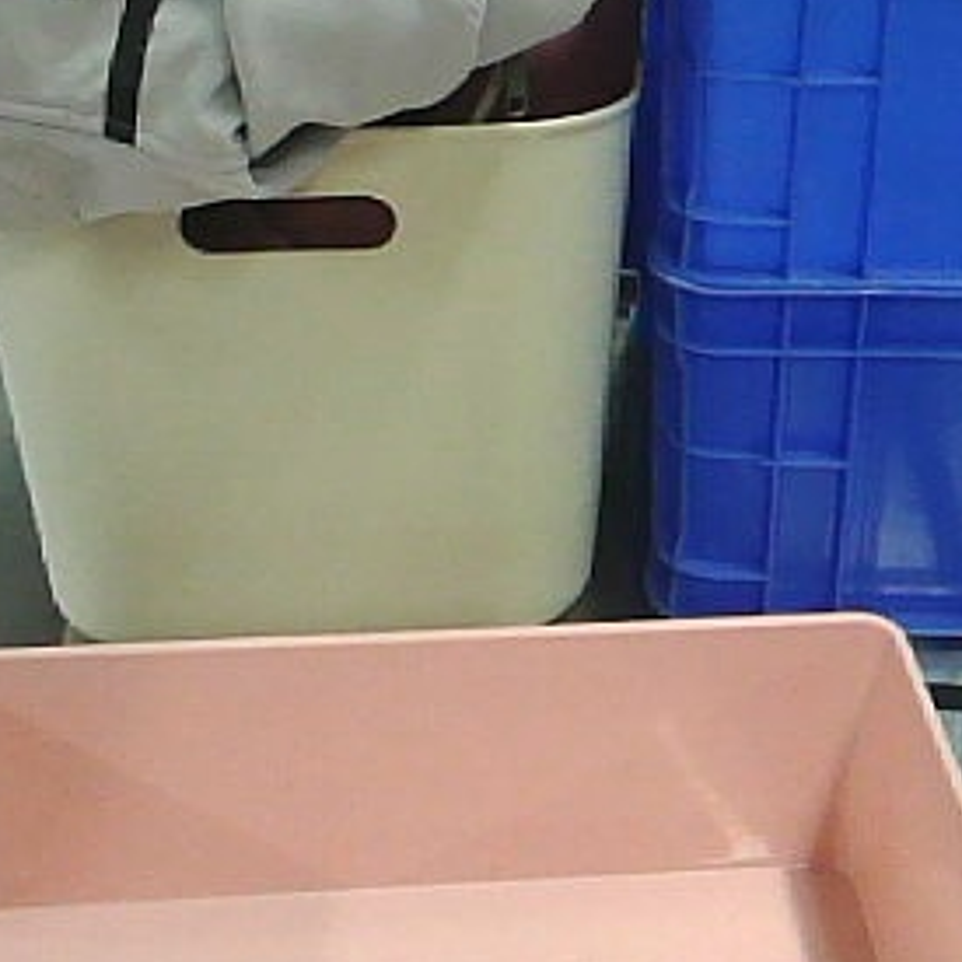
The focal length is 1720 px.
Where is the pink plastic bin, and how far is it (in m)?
(603, 911), 0.586 m
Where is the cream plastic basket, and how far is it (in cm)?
(414, 435), 66.3 cm
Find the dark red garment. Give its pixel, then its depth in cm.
(596, 68), 64.1 cm
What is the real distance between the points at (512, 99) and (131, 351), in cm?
16.8
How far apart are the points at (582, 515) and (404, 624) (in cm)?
8.5
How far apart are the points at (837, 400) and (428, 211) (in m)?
0.18
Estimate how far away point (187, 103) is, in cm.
49.9
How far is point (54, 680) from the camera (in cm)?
55.3
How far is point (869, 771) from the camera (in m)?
0.58
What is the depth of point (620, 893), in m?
0.59
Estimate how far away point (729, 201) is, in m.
0.64
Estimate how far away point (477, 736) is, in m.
0.57
